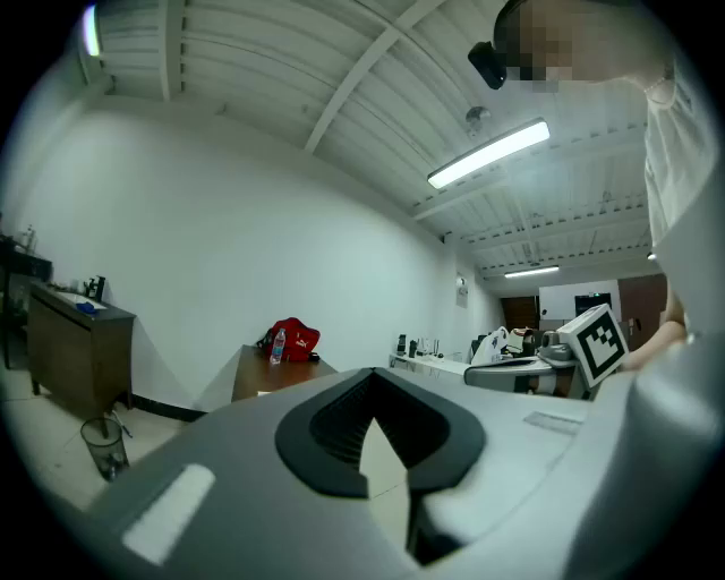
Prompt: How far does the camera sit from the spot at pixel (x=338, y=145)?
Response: The estimated depth of the spot at pixel (x=338, y=145) from the camera is 1.53 m.

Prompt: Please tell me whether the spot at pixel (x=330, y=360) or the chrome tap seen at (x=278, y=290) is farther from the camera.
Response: No chrome tap in view, so I can't say.

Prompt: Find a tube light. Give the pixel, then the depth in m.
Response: (x=489, y=154), 1.00 m

